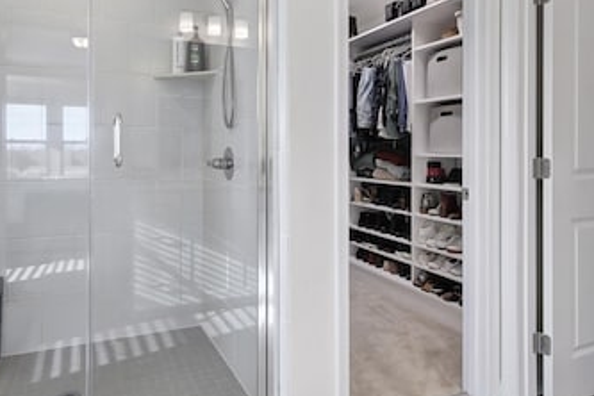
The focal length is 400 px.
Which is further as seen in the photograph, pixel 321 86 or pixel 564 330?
pixel 564 330

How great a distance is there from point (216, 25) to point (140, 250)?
4.06 ft

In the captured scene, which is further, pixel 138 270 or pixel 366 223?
pixel 366 223

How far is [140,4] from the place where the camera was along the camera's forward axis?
1.84 metres

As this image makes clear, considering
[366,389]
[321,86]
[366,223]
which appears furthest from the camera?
[366,223]

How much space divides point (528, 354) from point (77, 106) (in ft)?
7.71

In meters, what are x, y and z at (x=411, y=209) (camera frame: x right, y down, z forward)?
(0.88, 0.06, 3.48)

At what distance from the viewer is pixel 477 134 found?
1882 mm

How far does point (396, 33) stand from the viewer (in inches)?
141

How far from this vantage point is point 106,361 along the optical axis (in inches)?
69.9

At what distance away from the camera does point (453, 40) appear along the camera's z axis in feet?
8.92

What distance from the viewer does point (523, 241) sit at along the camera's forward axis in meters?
1.90

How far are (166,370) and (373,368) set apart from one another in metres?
1.09

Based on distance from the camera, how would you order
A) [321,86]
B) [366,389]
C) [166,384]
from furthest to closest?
1. [366,389]
2. [166,384]
3. [321,86]

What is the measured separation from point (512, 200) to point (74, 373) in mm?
2052

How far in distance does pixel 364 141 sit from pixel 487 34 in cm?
221

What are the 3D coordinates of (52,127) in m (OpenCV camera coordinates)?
(-1.23, -0.36, 1.81)

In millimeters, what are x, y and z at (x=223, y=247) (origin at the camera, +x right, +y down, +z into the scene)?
(-381, 227, 1959)

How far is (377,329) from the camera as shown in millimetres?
2807

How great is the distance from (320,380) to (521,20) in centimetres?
168

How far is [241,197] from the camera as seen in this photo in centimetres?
176

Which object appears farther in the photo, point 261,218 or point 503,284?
point 503,284

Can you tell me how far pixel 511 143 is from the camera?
185 centimetres
